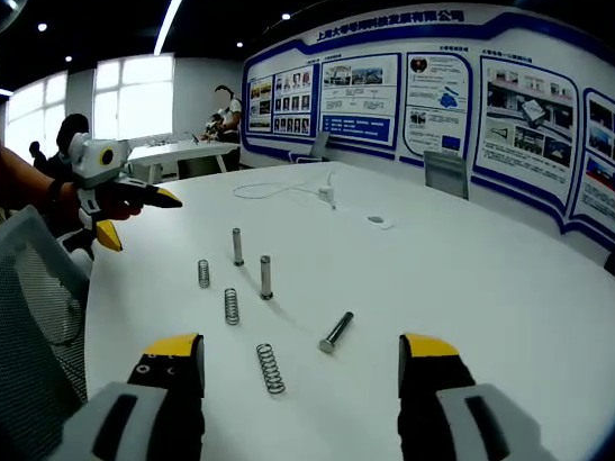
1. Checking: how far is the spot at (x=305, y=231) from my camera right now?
0.47 m.
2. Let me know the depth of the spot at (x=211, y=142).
2.57 m.
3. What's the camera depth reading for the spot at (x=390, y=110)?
2.05 m.
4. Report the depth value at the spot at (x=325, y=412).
0.16 m.
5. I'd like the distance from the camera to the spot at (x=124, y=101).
2.85 m.
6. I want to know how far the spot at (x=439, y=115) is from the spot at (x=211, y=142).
2.49 m.
